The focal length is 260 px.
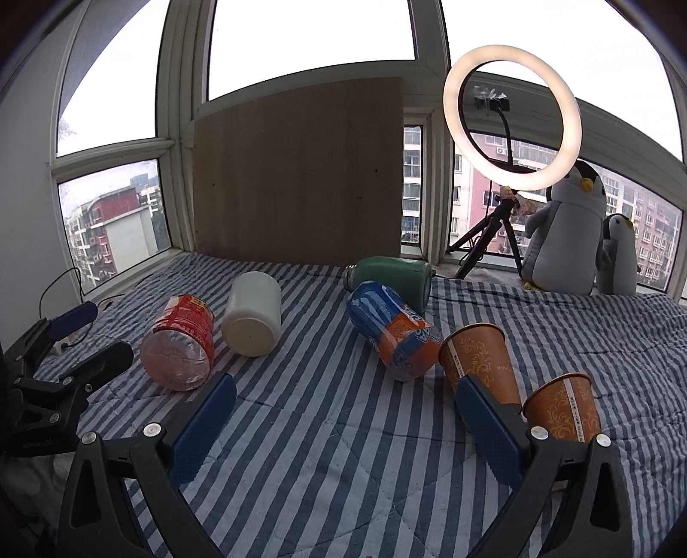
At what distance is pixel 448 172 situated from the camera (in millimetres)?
478

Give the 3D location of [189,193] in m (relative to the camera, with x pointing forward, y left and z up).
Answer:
(0.677, 0.485, 0.319)

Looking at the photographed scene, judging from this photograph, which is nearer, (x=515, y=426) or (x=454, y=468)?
(x=515, y=426)

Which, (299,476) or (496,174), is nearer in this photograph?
(299,476)

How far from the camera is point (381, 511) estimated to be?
0.143 metres

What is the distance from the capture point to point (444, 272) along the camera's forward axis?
0.526 m

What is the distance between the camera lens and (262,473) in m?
0.171

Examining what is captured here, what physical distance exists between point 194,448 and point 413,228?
0.596 m

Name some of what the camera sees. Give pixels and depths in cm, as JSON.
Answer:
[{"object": "striped bedspread", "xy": [344, 472], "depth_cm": 17.5}, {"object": "blue-and-orange bottle", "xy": [395, 331], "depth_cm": 24.8}]

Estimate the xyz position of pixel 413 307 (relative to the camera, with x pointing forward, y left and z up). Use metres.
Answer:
(0.358, -0.093, -0.016)

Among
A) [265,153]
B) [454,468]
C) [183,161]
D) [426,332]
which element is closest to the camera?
[454,468]

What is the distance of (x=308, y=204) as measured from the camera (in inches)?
20.62

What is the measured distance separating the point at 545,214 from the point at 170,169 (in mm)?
999

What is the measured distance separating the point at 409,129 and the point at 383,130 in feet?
0.280

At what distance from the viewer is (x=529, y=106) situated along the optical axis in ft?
1.054

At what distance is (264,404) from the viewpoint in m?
0.239

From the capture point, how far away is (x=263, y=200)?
551 mm

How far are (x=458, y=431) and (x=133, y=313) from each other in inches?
22.07
